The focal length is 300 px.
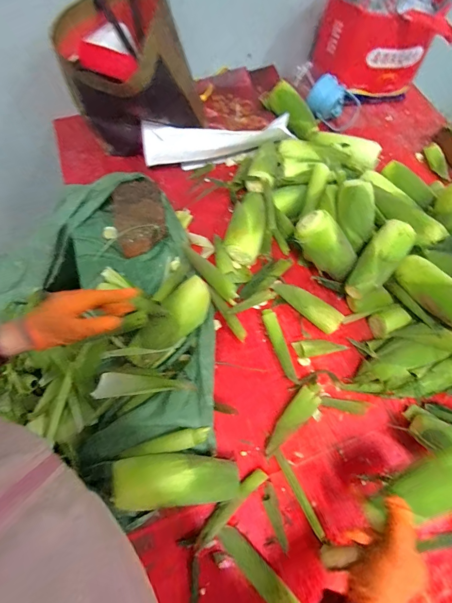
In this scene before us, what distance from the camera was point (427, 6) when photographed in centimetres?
77.6

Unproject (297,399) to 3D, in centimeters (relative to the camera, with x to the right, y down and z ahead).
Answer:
(13.0, 17.8, 53.9)

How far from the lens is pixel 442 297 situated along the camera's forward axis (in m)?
0.520

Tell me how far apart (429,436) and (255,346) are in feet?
1.103

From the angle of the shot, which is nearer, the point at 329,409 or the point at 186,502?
the point at 186,502

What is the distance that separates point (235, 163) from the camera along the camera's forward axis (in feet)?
2.734

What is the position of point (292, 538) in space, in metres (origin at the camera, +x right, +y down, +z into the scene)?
(0.104, 0.370, 0.465)

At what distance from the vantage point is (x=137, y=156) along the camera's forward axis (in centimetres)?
86.7

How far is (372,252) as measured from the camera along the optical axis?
0.574 meters

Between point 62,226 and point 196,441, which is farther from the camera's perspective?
point 62,226

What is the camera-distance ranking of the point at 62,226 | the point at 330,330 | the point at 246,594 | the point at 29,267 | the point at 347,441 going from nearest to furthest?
the point at 246,594
the point at 347,441
the point at 330,330
the point at 62,226
the point at 29,267

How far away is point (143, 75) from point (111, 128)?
0.835 feet

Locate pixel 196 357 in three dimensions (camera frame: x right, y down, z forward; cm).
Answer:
(-5.6, 10.3, 55.4)

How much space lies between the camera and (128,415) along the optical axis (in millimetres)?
509

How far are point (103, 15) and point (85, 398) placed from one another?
86.8cm

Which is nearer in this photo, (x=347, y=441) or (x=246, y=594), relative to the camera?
(x=246, y=594)

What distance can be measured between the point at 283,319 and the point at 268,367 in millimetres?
112

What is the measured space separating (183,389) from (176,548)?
0.763ft

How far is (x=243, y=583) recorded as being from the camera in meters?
0.436

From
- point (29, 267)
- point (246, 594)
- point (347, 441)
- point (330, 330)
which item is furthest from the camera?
point (29, 267)

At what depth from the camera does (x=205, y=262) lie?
0.654m

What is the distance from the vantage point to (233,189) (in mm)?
740

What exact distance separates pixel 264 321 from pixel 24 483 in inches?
18.02
